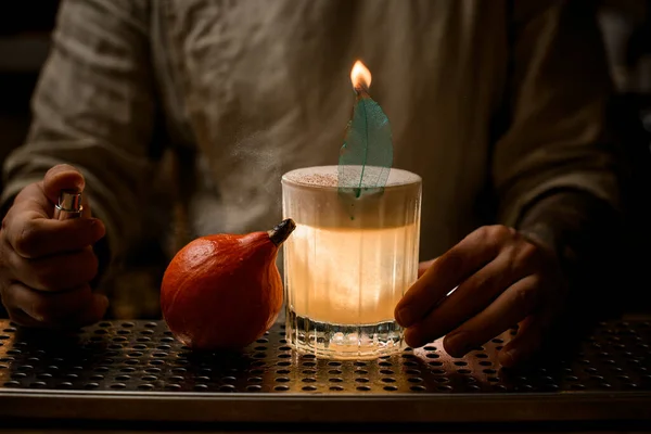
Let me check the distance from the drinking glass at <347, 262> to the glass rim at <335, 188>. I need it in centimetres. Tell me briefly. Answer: Between the drinking glass at <347, 262> and the glass rim at <335, 188>, the distance is 4.4 cm.
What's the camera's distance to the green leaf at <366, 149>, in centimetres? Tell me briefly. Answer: In camera coordinates, the green leaf at <366, 149> has a depth of 66.8 cm.
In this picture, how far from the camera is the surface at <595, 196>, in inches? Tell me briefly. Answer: From the lens, the surface at <595, 196> is about 36.6 in away.
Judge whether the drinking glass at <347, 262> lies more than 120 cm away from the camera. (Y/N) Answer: N
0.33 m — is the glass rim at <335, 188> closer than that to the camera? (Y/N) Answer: N
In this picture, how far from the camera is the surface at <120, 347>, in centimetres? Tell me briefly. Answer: The surface at <120, 347> appears at a camera distance of 70.3 cm.
